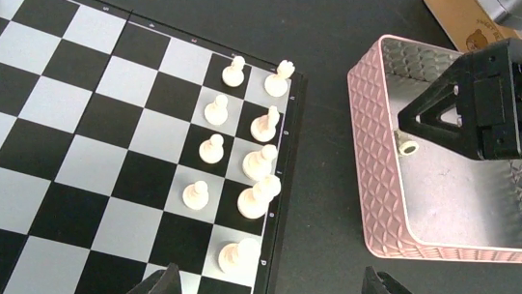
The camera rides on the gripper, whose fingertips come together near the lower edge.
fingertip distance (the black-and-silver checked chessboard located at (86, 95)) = 20.0 cm.
